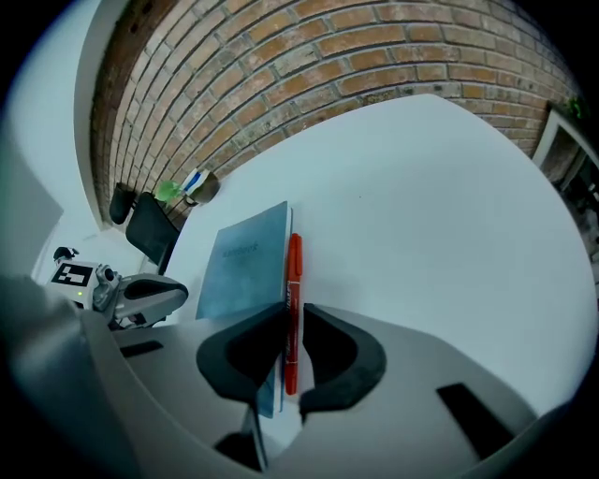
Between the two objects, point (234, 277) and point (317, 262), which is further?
point (234, 277)

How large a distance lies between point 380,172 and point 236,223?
224 millimetres

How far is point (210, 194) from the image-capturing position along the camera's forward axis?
362mm

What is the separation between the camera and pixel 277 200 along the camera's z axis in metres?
0.202

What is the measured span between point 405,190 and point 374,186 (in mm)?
31

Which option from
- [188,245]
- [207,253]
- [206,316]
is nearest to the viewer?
[206,316]

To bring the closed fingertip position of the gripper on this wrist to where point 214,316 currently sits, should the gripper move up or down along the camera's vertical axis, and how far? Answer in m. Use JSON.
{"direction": "down", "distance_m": 0.043}

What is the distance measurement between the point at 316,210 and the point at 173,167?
74.2 cm

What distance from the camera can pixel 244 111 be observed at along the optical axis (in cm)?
33.6

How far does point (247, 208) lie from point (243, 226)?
54mm

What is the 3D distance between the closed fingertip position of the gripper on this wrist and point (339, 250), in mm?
61

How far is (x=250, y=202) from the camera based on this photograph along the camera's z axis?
24.2 centimetres

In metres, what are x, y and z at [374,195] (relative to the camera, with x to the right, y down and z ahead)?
(0.077, -0.041, 0.129)

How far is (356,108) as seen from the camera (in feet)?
1.024

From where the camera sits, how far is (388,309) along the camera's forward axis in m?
0.082

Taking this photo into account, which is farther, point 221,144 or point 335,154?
point 221,144

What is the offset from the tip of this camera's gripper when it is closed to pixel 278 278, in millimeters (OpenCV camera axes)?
(-11, -13, 22)

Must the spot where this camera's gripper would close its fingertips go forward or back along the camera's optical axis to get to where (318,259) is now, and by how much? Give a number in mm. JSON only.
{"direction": "forward", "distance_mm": 21}

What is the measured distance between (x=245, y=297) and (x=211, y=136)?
55.0cm

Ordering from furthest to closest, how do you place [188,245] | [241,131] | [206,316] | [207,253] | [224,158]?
[224,158] > [241,131] > [188,245] > [207,253] > [206,316]

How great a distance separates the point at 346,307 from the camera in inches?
3.80

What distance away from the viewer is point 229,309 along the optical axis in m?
0.139

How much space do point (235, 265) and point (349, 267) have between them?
0.132m

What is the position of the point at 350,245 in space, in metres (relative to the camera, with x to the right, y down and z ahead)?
(0.046, 0.009, 0.119)

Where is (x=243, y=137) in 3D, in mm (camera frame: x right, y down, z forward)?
(-182, -335, 409)

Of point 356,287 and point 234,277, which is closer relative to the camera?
point 356,287

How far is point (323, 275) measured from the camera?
11.8 cm
